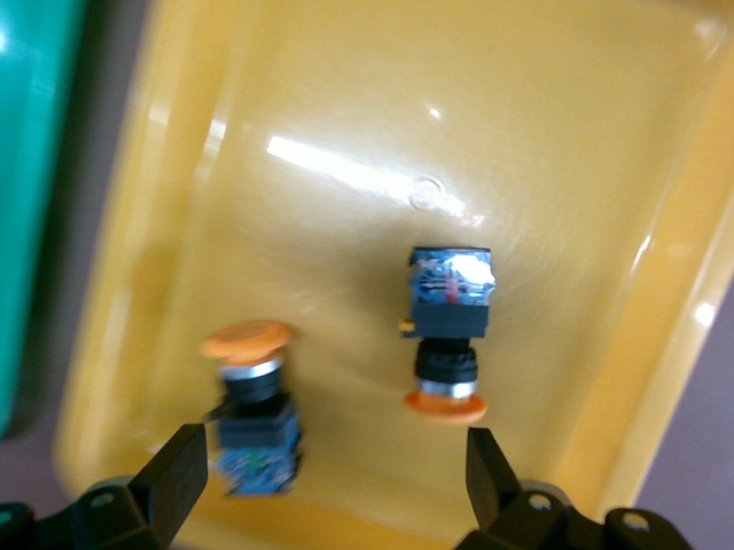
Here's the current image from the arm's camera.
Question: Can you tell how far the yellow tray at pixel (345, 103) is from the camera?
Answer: Approximately 20.8 cm

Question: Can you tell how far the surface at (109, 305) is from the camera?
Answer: Approximately 20.1 cm

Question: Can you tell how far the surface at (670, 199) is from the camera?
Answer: Approximately 20.3 cm

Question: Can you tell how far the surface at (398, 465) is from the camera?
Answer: Approximately 23.3 cm

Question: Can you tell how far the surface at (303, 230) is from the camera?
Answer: Approximately 21.8 cm

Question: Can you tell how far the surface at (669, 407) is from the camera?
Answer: Approximately 19.6 cm

